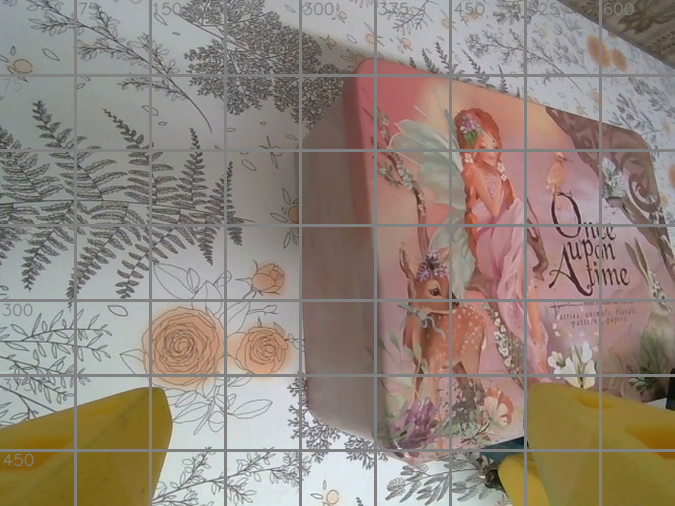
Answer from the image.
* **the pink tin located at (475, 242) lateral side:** right
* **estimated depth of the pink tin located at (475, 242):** 7.7 inches
